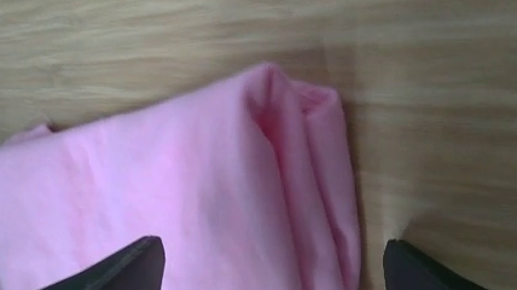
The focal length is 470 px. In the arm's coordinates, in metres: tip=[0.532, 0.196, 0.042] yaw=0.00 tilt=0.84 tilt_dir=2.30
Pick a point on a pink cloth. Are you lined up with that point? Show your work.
Pink cloth: pixel (233, 170)
Where the gripper would land, going straight down: (270, 248)
Gap right in the picture ≈ -0.011 m
Gap up in the picture ≈ 0.024 m
Picture right, in the arm's axes = (cos(yaw), sin(yaw)) = (cos(0.00), sin(0.00)) = (1.000, 0.000)
Picture up, in the arm's axes = (-sin(yaw), cos(yaw)) = (0.000, 1.000)
Move = gap right × picture right + gap up × picture up = -0.011 × (1.000, 0.000) + 0.024 × (0.000, 1.000) = (-0.011, 0.024) m
Goal = tip + move = (0.532, 0.196) + (-0.011, 0.024) = (0.521, 0.220) m
Length of the move = √((-0.011)² + 0.024²) = 0.026 m
Lined up (within 0.02 m)? 0.026 ≥ 0.02, so no
